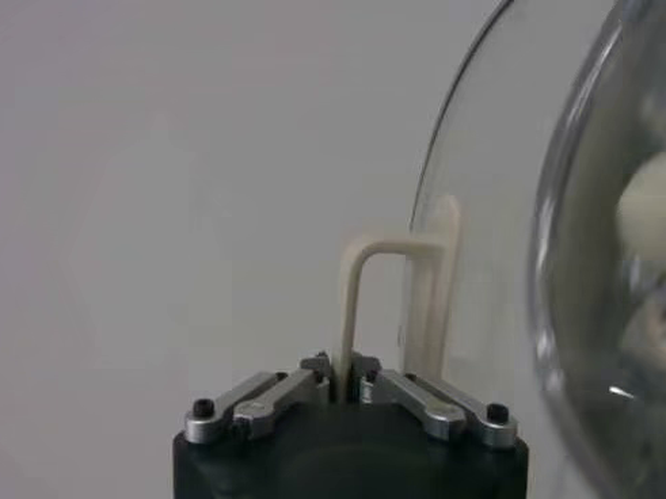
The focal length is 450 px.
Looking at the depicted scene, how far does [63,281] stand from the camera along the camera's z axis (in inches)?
19.58

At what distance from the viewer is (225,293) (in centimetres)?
50.5

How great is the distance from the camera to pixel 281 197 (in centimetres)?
48.9

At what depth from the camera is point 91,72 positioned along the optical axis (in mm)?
461

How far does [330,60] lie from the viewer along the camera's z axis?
46.8cm

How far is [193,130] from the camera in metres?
0.474

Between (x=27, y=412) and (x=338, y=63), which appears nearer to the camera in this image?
(x=338, y=63)

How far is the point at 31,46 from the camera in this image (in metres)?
0.456

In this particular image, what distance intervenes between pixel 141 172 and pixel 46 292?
180 mm

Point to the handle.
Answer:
(392, 250)

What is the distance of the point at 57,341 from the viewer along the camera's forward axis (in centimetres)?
50.9

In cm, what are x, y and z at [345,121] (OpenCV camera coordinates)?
(1.3, -13.7, 47.9)

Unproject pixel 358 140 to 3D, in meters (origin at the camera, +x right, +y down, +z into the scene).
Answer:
(0.027, -0.117, 0.483)

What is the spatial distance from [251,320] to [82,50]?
1.114 ft

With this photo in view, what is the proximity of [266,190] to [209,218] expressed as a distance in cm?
7.1

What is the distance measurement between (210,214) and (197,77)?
5.70 inches
